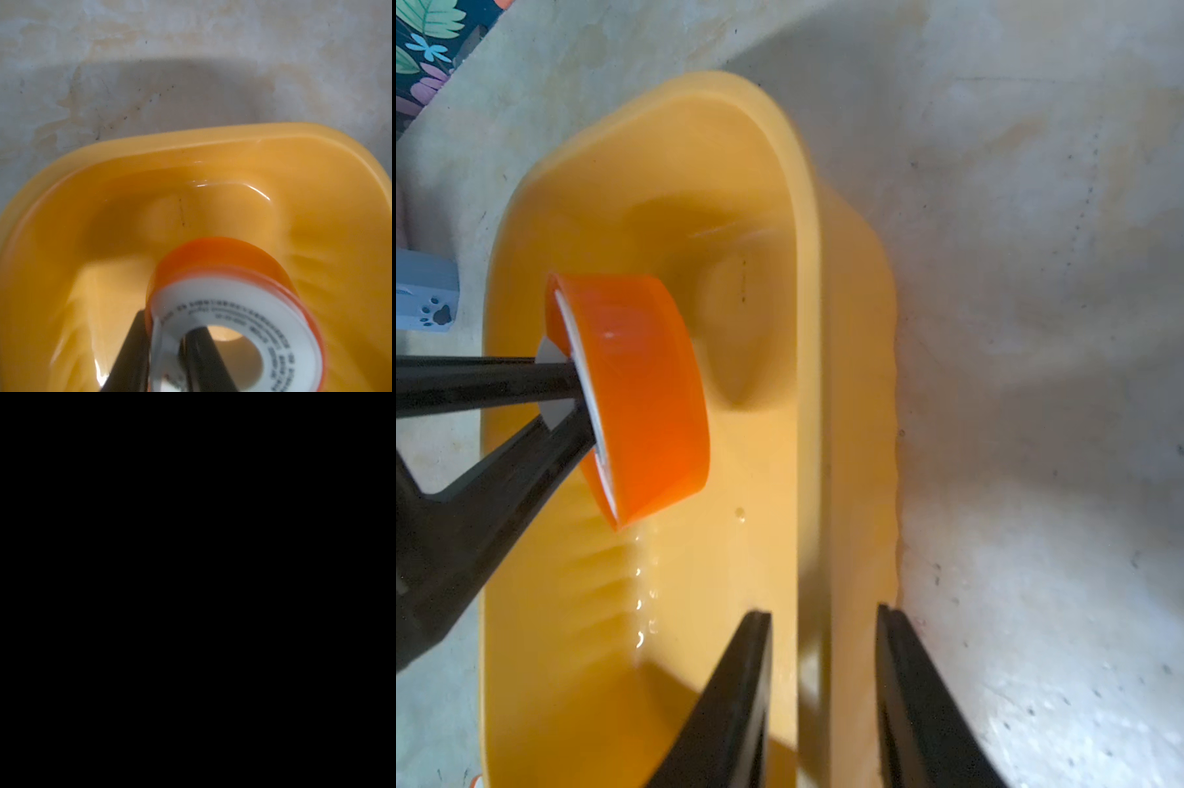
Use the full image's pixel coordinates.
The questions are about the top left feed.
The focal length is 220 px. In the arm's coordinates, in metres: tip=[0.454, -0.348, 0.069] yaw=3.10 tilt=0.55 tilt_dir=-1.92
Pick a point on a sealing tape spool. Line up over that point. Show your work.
Sealing tape spool: pixel (241, 305)
Spot straight below the gripper: (172, 320)
Gap right in the image ≈ 0.017 m
Gap up in the image ≈ 0.016 m
Image right, in the arm's axes = (cos(yaw), sin(yaw)) = (cos(3.10), sin(3.10)) = (-0.999, 0.042)
Image up, in the arm's axes = (-sin(yaw), cos(yaw)) = (-0.042, -0.999)
Move = gap right · image right + gap up · image up = 0.017 · (-0.999, 0.042) + 0.016 · (-0.042, -0.999) = (-0.018, -0.015) m
Target = tip + move = (0.454, -0.348) + (-0.018, -0.015) = (0.436, -0.363) m
Distance to move = √((-0.018)² + (-0.015)²) = 0.023 m
Lined up already (within 0.02 m)? 0.023 ≥ 0.02, so no
